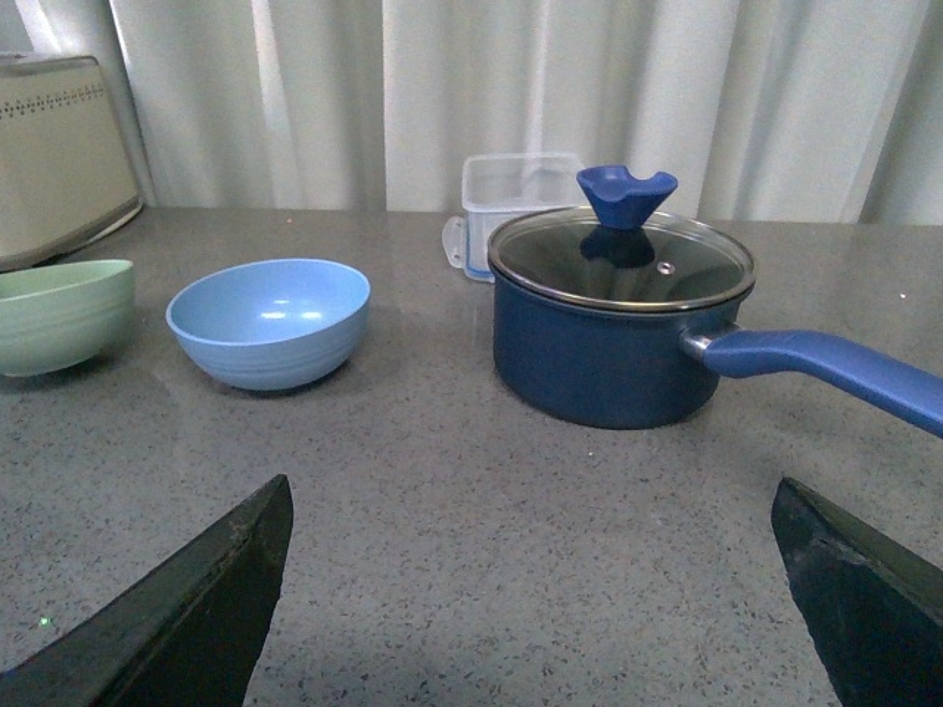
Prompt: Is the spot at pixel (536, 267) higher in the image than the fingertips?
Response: Yes.

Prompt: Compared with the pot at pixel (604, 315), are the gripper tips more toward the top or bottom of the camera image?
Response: The gripper tips are closer to the bottom edge than the pot at pixel (604, 315).

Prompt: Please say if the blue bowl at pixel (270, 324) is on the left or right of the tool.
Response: It's left for the blue bowl at pixel (270, 324).

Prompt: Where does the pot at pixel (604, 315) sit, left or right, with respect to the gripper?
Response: From what I can see, right.

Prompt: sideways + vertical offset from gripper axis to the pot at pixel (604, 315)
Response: The sideways and vertical offset from the gripper's axis to the pot at pixel (604, 315) is 6.3 centimeters to the right and 6.8 centimeters down.

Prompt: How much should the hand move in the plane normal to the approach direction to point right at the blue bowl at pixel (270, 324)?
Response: Shift 16.6 centimeters to the left and 13.4 centimeters down.

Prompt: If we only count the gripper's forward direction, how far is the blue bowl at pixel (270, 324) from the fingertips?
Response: 33.1 centimeters.

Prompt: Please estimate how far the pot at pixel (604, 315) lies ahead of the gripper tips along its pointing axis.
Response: 21.1 centimeters from the fingertips.

